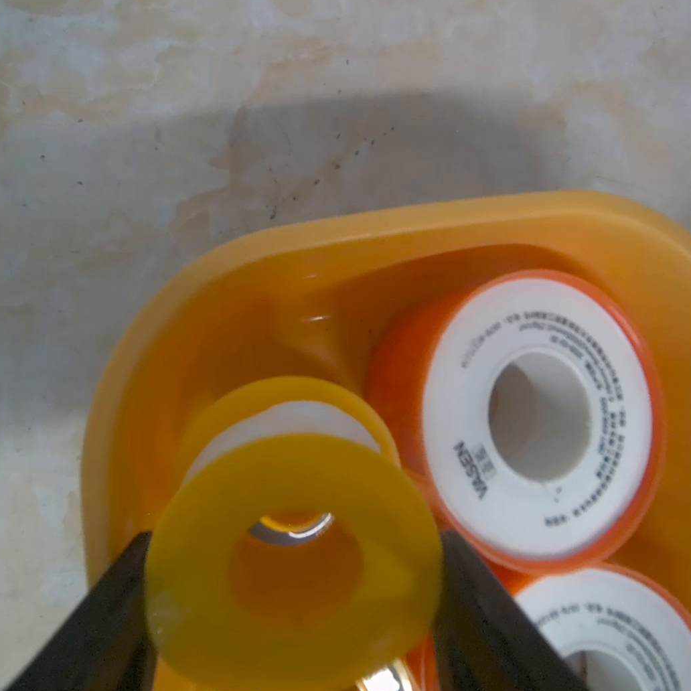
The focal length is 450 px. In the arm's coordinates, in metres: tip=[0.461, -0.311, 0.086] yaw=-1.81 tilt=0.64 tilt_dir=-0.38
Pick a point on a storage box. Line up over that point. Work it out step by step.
Storage box: pixel (554, 217)
Where the gripper would land: (286, 480)
Error right in the picture: about 0.060 m
Error up in the picture: about 0.069 m
Picture right, in the arm's axes = (cos(yaw), sin(yaw)) = (cos(-1.81), sin(-1.81)) = (-0.237, -0.972)
Picture up, in the arm's axes = (-sin(yaw), cos(yaw)) = (0.972, -0.237)
Move = error right * picture right + error up * picture up = 0.060 * (-0.237, -0.972) + 0.069 * (0.972, -0.237) = (0.053, -0.075) m
New position = tip + move = (0.461, -0.311) + (0.053, -0.075) = (0.514, -0.386) m
Distance to move = sqrt(0.053^2 + (-0.075)^2) = 0.092 m
Lined up before moving (within 0.02 m)? 0.092 >= 0.02, so no
